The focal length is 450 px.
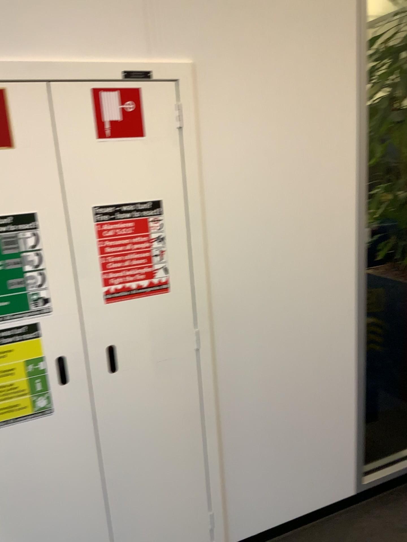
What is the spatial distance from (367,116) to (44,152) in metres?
1.81

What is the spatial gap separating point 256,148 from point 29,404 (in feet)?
3.34

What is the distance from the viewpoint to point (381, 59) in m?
2.44

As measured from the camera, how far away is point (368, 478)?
1927mm

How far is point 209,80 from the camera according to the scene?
133cm

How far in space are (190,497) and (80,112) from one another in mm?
1292

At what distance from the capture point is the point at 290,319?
159 centimetres

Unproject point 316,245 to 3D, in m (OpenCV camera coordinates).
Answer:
(0.39, -0.07, 1.57)

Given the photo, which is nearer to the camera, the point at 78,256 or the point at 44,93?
the point at 44,93

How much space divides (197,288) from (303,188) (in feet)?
1.61

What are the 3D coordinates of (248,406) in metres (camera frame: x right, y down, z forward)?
(0.16, 0.50, 1.59)

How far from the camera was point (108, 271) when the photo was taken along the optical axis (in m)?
1.30

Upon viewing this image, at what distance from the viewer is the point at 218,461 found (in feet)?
5.21

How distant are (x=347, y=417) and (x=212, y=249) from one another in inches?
35.6

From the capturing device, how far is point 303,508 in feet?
5.86

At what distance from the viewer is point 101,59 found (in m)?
1.20

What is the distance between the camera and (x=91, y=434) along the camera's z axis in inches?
54.2

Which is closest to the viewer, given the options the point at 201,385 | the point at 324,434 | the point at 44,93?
the point at 44,93

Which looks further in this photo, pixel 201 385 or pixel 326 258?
pixel 326 258

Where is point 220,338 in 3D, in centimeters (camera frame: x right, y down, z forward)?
(6, 24, 150)

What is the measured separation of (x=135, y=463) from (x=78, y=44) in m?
1.24

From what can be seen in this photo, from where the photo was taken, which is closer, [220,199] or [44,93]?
[44,93]

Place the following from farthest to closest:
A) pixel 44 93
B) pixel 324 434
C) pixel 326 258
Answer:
pixel 324 434 > pixel 326 258 > pixel 44 93
